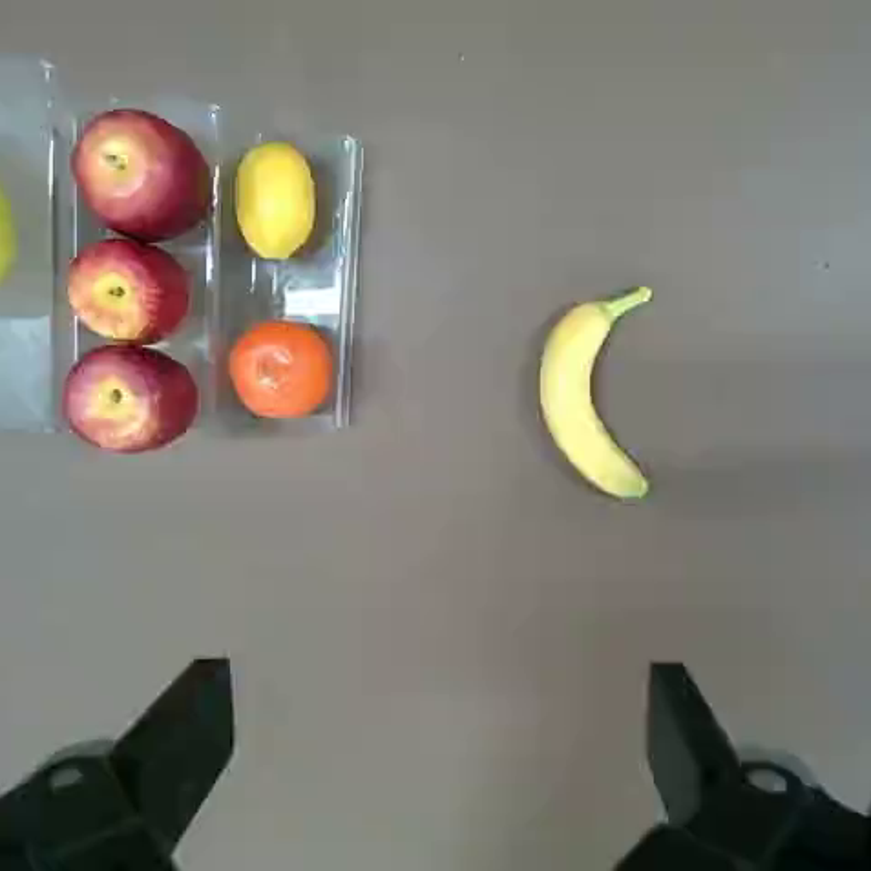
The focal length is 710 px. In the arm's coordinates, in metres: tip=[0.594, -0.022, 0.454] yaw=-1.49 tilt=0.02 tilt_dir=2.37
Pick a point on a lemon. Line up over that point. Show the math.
Lemon: at (272, 178)
Spot straight below the gripper: (488, 428)
Error right in the image ~ -0.151 m
Error up in the image ~ 0.190 m
Image right, in the arm's axes = (cos(yaw), sin(yaw)) = (cos(-1.49), sin(-1.49)) = (0.081, -0.997)
Image up, in the arm's axes = (-sin(yaw), cos(yaw)) = (0.997, 0.081)
Move = error right * image right + error up * image up = -0.151 * (0.081, -0.997) + 0.190 * (0.997, 0.081) = (0.177, 0.166) m
New position = tip + move = (0.594, -0.022) + (0.177, 0.166) = (0.771, 0.144) m
Distance to move = sqrt(0.177**2 + 0.166**2) = 0.243 m
Lined up before moving (within 0.02 m)? 0.243 >= 0.02, so no
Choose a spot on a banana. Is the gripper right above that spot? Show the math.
Banana: at (574, 422)
Spot straight below the gripper: (488, 428)
Error right in the image ~ 0.071 m
Error up in the image ~ 0.007 m
Image right, in the arm's axes = (cos(yaw), sin(yaw)) = (cos(-1.49), sin(-1.49)) = (0.081, -0.997)
Image up, in the arm's axes = (-sin(yaw), cos(yaw)) = (0.997, 0.081)
Move = error right * image right + error up * image up = 0.071 * (0.081, -0.997) + 0.007 * (0.997, 0.081) = (0.013, -0.070) m
New position = tip + move = (0.594, -0.022) + (0.013, -0.070) = (0.607, -0.092) m
Distance to move = sqrt(0.013**2 + (-0.070)**2) = 0.071 m
Lined up (within 0.02 m)? 0.071 >= 0.02, so no
